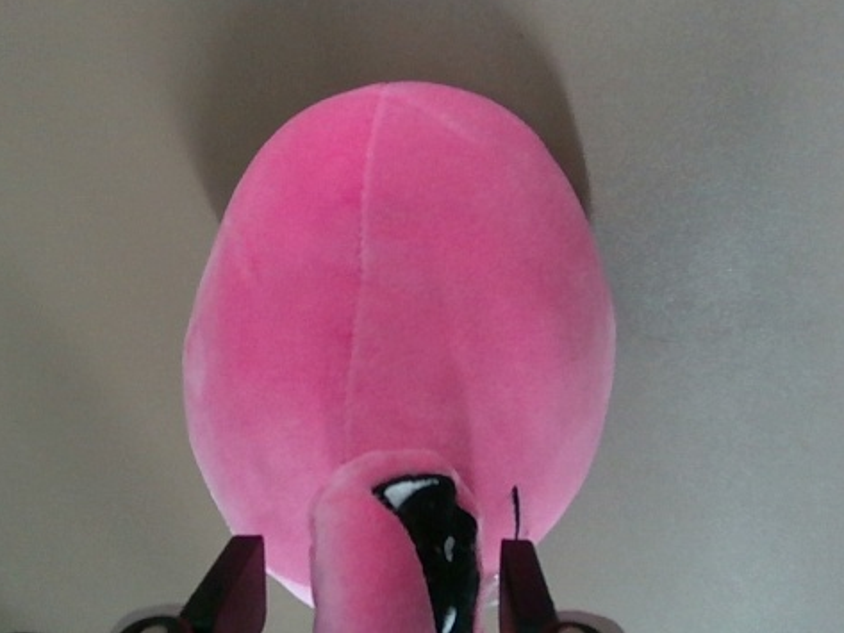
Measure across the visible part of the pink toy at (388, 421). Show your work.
Actual span ≈ 11.4 cm
Opposite edges: (184, 354), (579, 485)
Span in pixels = √((579 - 184)² + (485 - 354)²) = 416 px
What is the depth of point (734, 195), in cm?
23.4
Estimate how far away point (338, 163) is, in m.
0.172
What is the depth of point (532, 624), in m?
0.122
